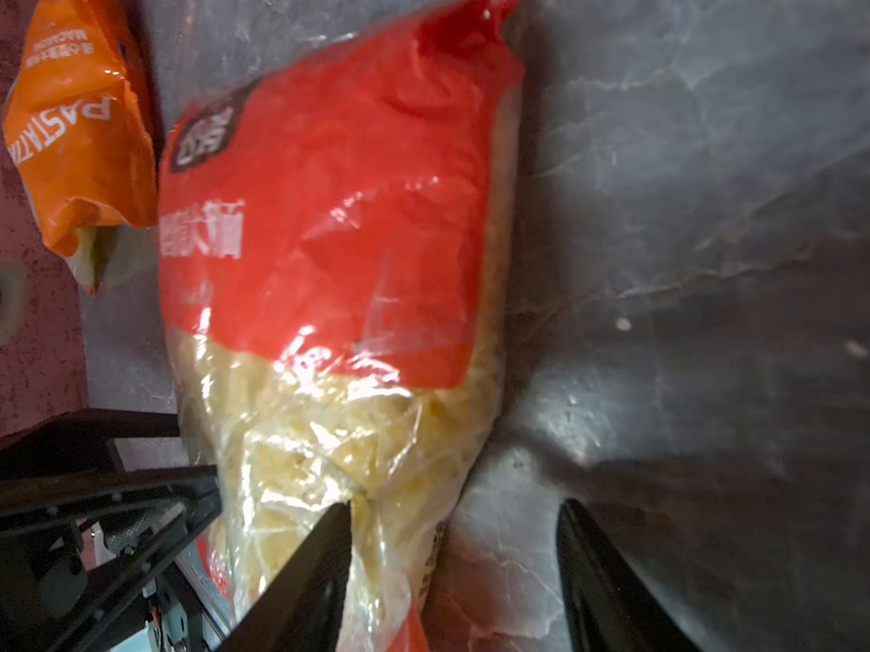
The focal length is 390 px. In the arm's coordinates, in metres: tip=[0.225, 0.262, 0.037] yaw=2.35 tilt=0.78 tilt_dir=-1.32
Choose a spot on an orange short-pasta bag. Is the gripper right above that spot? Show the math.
Orange short-pasta bag: at (81, 129)
Spot straight below the gripper: (500, 481)
Error right in the image: about -0.275 m
Error up in the image: about 0.138 m
Image right, in the arm's axes = (cos(yaw), sin(yaw)) = (cos(2.35), sin(2.35)) = (-0.703, 0.711)
Image up, in the arm's axes = (-sin(yaw), cos(yaw)) = (-0.711, -0.703)
Move = error right * image right + error up * image up = -0.275 * (-0.703, 0.711) + 0.138 * (-0.711, -0.703) = (0.095, -0.293) m
New position = tip + move = (0.225, 0.262) + (0.095, -0.293) = (0.320, -0.031) m
Distance to move = sqrt(0.095^2 + (-0.293)^2) = 0.308 m
Lined up (within 0.02 m)? 0.308 >= 0.02, so no
